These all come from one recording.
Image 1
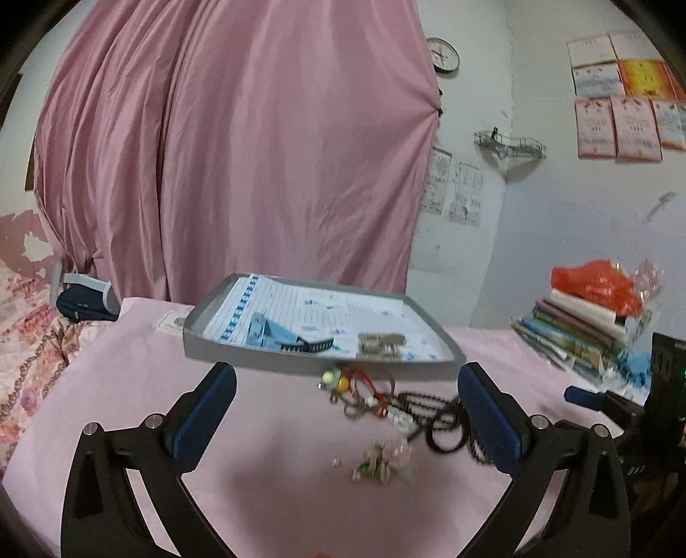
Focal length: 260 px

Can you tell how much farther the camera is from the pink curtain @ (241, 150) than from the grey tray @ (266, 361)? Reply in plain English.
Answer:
The pink curtain @ (241, 150) sits 0.495 m further back.
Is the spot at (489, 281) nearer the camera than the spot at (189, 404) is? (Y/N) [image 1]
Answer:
N
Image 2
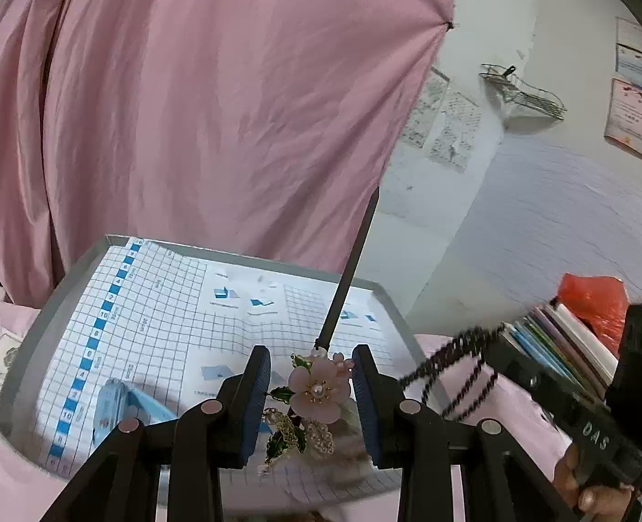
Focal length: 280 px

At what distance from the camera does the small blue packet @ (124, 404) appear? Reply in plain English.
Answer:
Around 0.117 m.
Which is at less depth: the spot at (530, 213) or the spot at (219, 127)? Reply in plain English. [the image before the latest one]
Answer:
Pretty sure it's the spot at (219, 127).
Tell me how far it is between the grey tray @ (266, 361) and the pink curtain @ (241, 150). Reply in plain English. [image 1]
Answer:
I get 0.786 m.
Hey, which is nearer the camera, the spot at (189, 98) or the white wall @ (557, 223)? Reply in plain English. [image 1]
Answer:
I'd say the spot at (189, 98).
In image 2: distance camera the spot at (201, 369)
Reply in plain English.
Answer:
The spot at (201, 369) sits about 0.197 m away.
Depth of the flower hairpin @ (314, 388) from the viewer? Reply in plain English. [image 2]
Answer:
I'd say 0.099 m.
